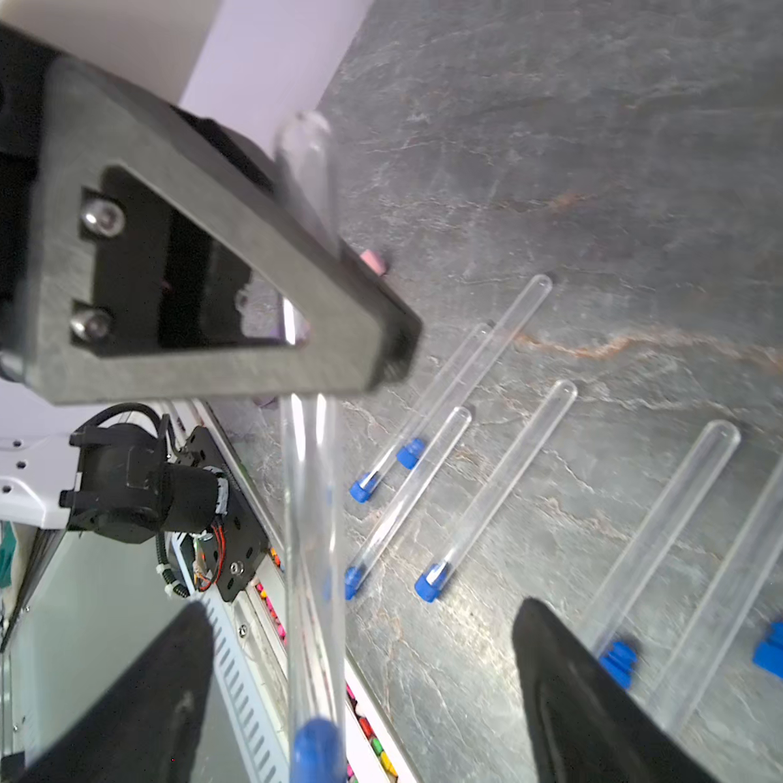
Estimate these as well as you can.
fingertip plane to the test tube at x=490, y=496 (centimetres): 16.1
tool-frame planar end effector move to the blue stopper at x=316, y=743 (centimetres; count left and down as positive): (+1.1, +2.7)
the test tube at x=490, y=496 lateral offset from jaws (centimetres; count left as positive): -8.2
